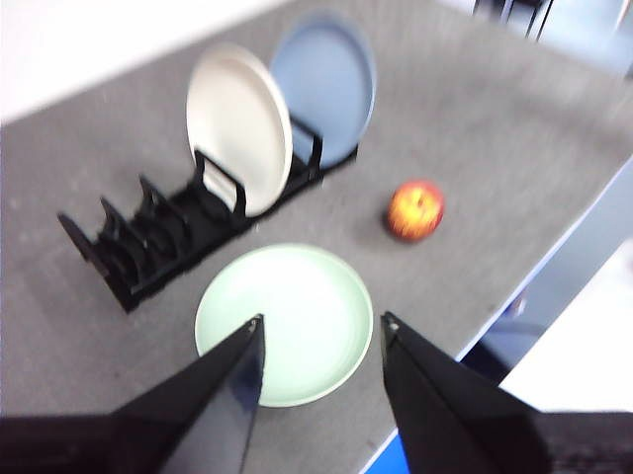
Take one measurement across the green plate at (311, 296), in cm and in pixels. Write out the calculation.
Real size ≈ 19.8 cm
Edges: (225, 269), (351, 373)
Apparent size = √((351 - 225)² + (373 - 269)²) = 163 px
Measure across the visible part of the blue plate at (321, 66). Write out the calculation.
Real size ≈ 18.3 cm
Edges: (298, 25), (361, 133)
Apparent size = √((361 - 298)² + (133 - 25)²) = 125 px
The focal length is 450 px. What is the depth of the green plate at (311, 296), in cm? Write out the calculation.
Depth = focal length · real size / apparent size = 450 · 19.8 / 163 = 54.7 cm
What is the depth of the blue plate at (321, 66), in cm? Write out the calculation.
Depth = focal length · real size / apparent size = 450 · 18.3 / 125 = 65.9 cm
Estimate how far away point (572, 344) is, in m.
0.526
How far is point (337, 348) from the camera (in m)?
0.508
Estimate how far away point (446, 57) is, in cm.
90.7
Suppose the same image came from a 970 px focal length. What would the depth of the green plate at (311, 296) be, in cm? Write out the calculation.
Depth = focal length · real size / apparent size = 970 · 19.8 / 163 = 117.8 cm
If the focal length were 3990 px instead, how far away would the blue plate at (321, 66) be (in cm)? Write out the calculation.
Depth = focal length · real size / apparent size = 3990 · 18.3 / 125 = 584.1 cm
